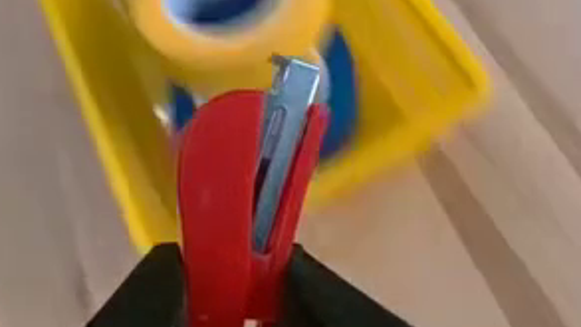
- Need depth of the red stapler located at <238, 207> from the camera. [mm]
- 97 mm
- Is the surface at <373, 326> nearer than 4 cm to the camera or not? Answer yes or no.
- No
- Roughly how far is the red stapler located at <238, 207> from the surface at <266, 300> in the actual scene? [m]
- 0.015 m
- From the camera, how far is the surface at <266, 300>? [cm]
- 9.8 cm
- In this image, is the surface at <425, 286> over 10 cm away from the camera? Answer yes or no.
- Yes
